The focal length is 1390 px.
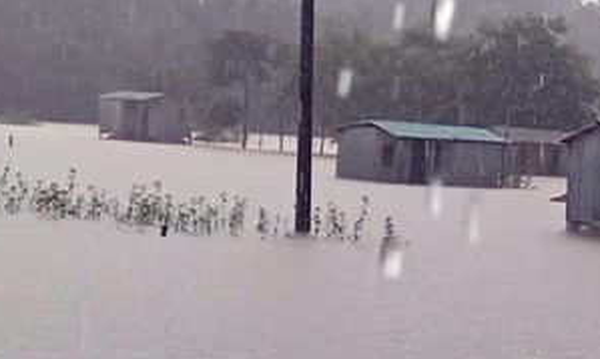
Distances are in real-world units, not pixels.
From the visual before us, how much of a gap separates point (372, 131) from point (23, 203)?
21580 millimetres

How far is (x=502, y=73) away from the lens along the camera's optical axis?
69318 millimetres

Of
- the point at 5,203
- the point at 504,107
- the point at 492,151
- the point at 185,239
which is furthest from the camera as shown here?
the point at 504,107

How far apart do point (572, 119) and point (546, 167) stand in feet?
22.3

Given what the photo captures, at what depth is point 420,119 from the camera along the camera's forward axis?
73.5m

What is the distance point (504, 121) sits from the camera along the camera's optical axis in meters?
69.6

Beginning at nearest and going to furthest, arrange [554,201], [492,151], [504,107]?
[554,201] → [492,151] → [504,107]

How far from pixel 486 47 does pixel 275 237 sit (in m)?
50.4

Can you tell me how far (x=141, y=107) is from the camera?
7422 centimetres

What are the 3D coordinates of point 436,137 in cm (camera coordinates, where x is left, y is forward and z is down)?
(-457, 4631, -141)

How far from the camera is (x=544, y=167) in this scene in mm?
62277

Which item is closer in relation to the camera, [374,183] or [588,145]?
[588,145]

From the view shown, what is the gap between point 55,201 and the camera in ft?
83.3

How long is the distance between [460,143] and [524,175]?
9.31 metres

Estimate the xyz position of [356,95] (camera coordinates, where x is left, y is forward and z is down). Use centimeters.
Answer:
(-310, 7657, -466)

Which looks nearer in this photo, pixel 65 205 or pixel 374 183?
pixel 65 205

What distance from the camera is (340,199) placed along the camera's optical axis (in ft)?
115

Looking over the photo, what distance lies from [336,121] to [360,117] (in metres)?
2.18

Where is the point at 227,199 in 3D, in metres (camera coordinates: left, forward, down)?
(1.66, 32.11, 0.46)

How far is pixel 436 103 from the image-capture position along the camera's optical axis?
2867 inches

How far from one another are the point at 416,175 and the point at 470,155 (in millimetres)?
2321

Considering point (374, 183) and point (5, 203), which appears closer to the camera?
point (5, 203)

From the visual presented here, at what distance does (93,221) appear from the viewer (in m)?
24.2
